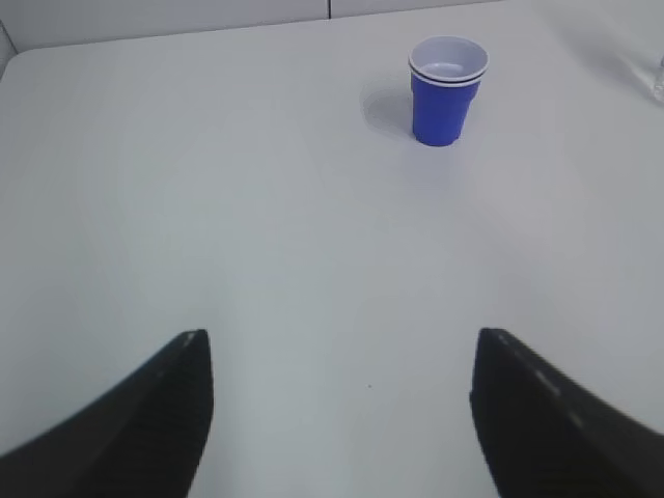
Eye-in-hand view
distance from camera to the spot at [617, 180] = 45.3 cm
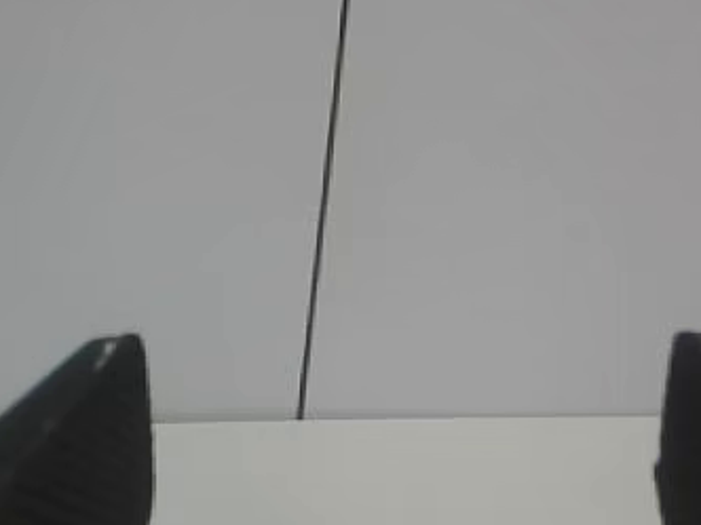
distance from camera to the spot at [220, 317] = 57.5 cm
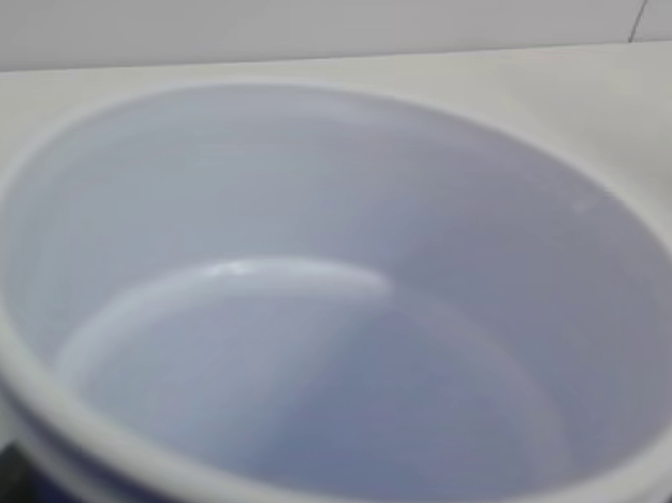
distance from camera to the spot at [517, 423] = 11.2 cm
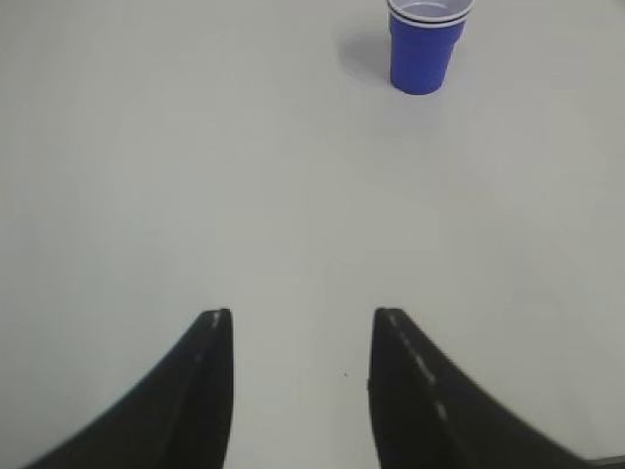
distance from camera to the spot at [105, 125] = 46.8 cm
